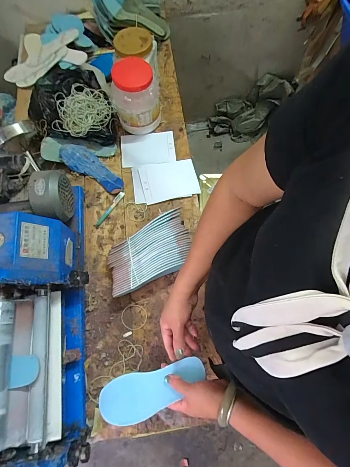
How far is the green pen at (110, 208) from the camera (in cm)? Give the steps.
Opposite edges: (124, 191), (95, 226)
Real size parallel to the image plane ≈ 14.1 cm
Apparent size = √((124 − 95)² + (226 − 191)²) = 45 px
Focal length ≈ 260 px
Depth = focal length × real size / apparent size = 260 × 14.1 / 45 = 81.5 cm
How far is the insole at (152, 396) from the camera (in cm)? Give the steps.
Opposite edges: (99, 409), (206, 373)
Real size parallel to the image plane ≈ 21.1 cm
Apparent size = √((206 − 99)² + (409 − 373)²) = 113 px
Depth = focal length × real size / apparent size = 260 × 21.1 / 113 = 48.5 cm
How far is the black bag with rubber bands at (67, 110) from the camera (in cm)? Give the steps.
Opposite edges: (28, 114), (115, 114)
Real size parallel to the image plane ≈ 29.6 cm
Apparent size = 115 − 28 = 87 px
Depth = focal length × real size / apparent size = 260 × 29.6 / 87 = 88.5 cm
